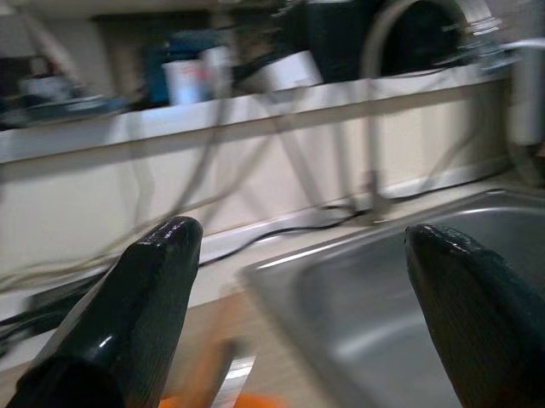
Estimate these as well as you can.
What is the true 3D distance from point (215, 378) to point (254, 154)? (in centimetres) Answer: approx. 38.5 cm
What is the true 3D distance from point (237, 257) to the blurred metal utensil @ (227, 374)? (in centimetres) Answer: approx. 33.1 cm
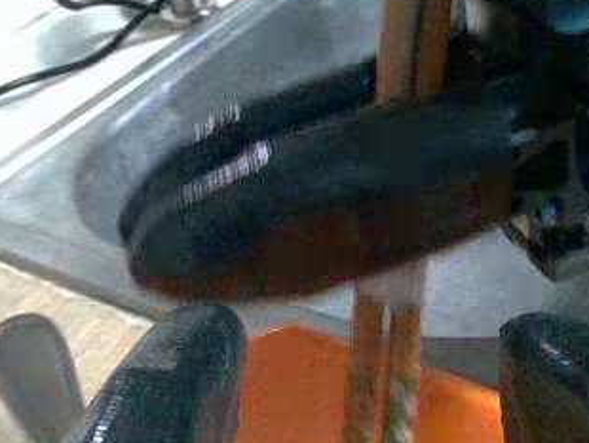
What is the true 3D distance from point (375, 130) to point (474, 232)? (in centimetres) Answer: approx. 2.5 cm
What is the true 3D distance from point (78, 18) to point (553, 419)? (in centimetres) Answer: approx. 54.5 cm
